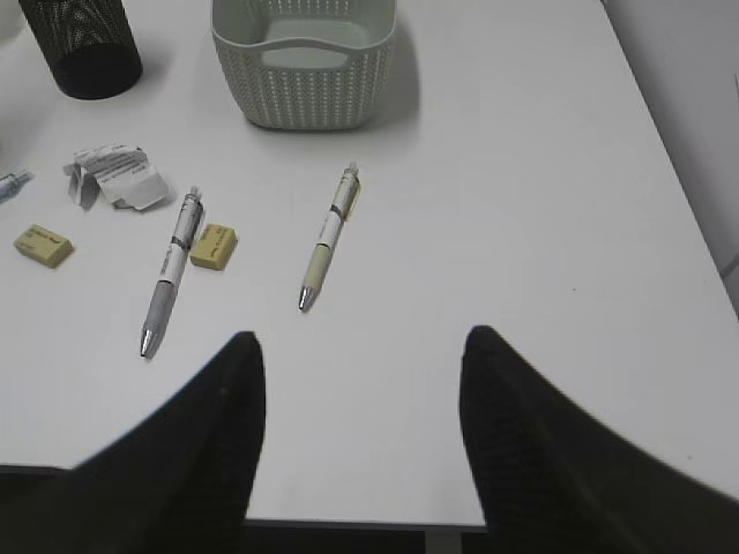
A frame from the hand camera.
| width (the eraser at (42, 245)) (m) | 0.021 |
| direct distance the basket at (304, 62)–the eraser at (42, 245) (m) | 0.238 |
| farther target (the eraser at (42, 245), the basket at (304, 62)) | basket |
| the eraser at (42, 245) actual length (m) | 0.034 |
